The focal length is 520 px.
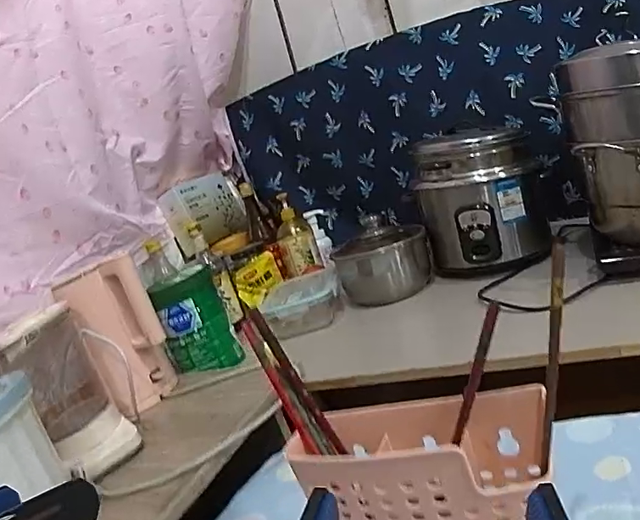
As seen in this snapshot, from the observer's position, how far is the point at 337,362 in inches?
30.63

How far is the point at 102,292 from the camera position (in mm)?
761

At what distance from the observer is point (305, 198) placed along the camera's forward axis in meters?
1.384

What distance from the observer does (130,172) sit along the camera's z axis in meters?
1.103

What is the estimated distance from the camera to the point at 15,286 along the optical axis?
2.572 ft

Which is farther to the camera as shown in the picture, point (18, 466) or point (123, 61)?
point (123, 61)

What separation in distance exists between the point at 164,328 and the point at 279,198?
1.429 ft

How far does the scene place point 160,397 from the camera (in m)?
0.815

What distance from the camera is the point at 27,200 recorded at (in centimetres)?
81.9

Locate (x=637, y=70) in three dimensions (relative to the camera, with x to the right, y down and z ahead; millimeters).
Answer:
(432, -301, 630)

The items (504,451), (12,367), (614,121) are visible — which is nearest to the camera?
(504,451)

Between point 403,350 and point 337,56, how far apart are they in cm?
77.4

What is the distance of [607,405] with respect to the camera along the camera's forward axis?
0.638 metres

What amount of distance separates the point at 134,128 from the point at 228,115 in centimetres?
31.8

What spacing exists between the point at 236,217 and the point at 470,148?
2.203 ft

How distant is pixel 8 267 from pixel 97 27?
0.575m

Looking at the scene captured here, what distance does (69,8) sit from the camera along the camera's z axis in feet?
3.141

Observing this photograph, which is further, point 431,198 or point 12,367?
point 431,198

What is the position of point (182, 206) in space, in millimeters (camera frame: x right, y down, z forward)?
(-324, -133, 1210)

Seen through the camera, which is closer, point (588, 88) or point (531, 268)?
point (588, 88)

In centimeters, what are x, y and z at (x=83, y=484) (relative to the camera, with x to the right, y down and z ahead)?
(-9.4, 7.8, 17.2)

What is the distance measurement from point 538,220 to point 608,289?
0.232m

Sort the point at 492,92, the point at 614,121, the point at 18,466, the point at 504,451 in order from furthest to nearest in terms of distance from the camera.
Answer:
the point at 492,92 > the point at 614,121 > the point at 18,466 > the point at 504,451
